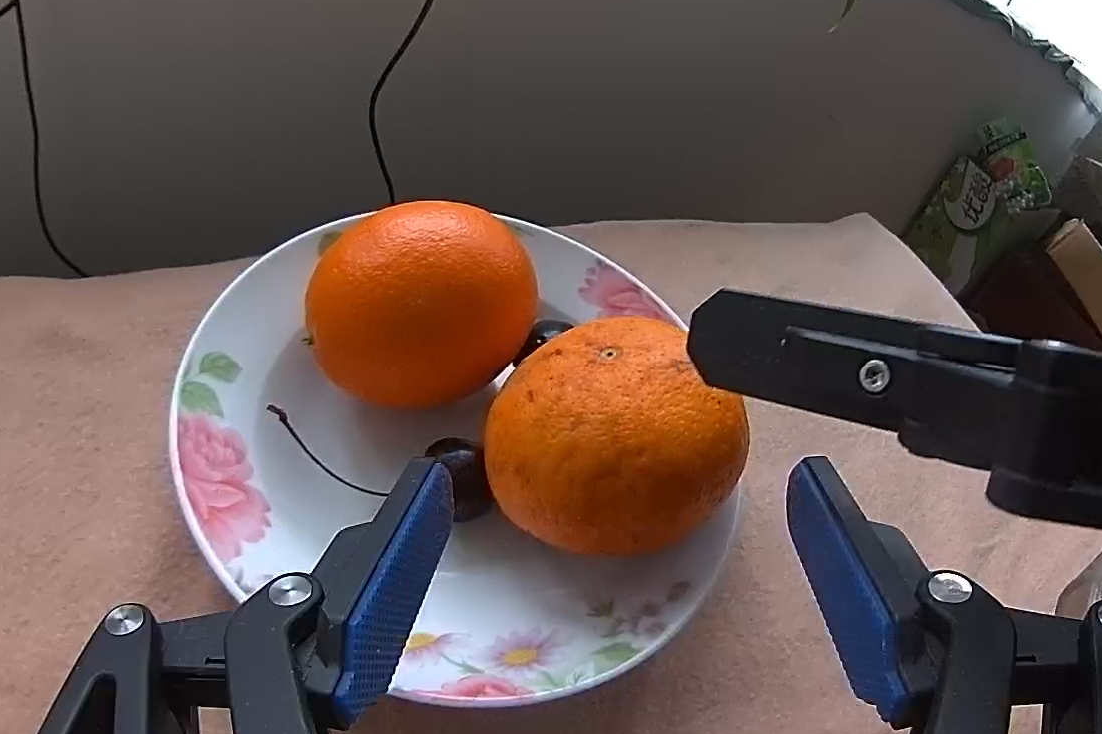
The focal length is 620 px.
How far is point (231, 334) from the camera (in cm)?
16.6
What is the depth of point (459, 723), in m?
0.14
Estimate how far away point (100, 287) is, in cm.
18.3
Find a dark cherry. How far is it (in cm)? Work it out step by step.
Location: (463, 456)
Edges: (447, 438), (481, 516)
Apparent size = √((481 - 447)² + (516 - 438)²) = 85 px
True size ≈ 2.5 cm
Distance from the camera = focal length × true size / apparent size = 620 × 2.5 / 85 = 18.2 cm
